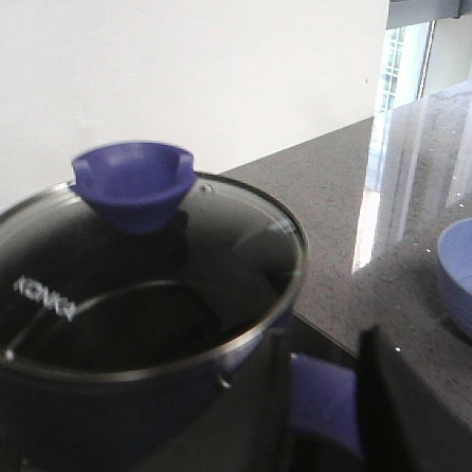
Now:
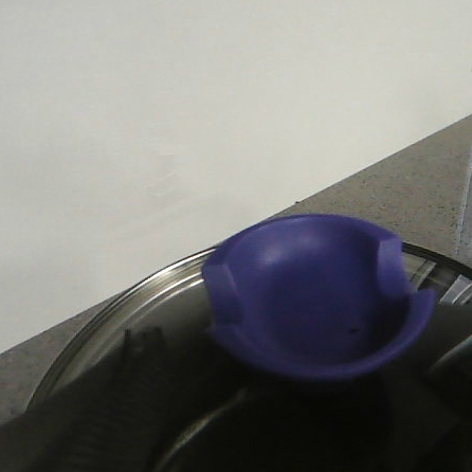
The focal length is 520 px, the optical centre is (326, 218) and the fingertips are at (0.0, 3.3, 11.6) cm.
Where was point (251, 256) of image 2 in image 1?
[103, 158]
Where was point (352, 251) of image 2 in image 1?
[163, 160]
